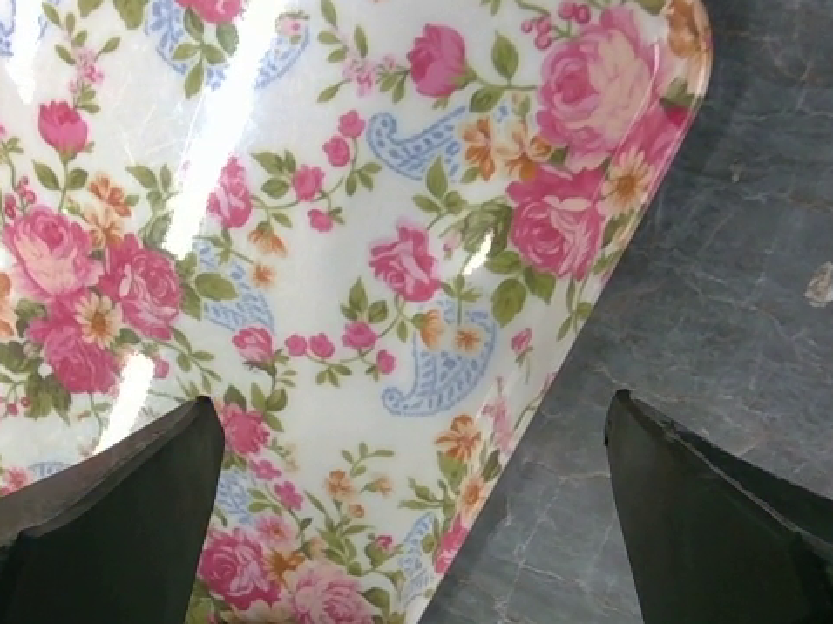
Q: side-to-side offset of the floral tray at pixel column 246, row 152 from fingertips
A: Left 43 mm
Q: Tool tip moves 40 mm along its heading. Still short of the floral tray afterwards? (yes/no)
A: Yes
